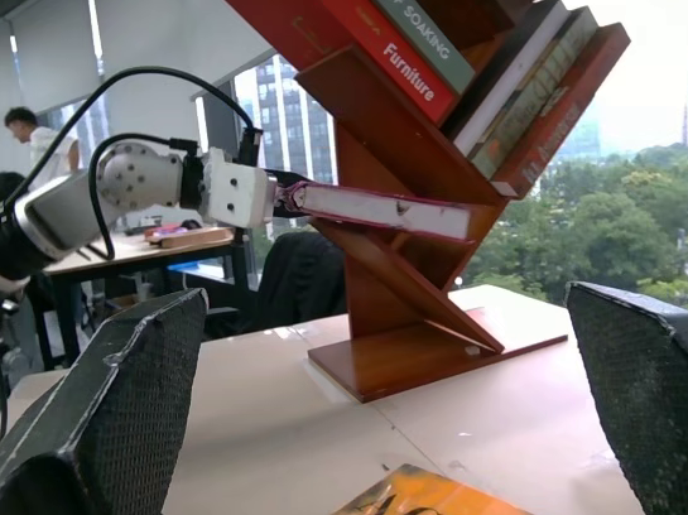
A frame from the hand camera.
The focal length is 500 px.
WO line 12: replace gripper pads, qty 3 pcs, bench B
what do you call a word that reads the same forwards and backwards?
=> A palindrome
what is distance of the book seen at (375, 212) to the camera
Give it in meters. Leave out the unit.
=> 0.416
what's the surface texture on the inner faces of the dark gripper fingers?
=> They have a fine, mesh-like grid texture.
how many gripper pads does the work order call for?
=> 3 pcs
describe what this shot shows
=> A wrist camera view between two dark gripper fingers shows a slanted reddish-brown wooden bookshelf with books on a pale table, another robot arm reaching in from the left, and trees and buildings outside the windows.
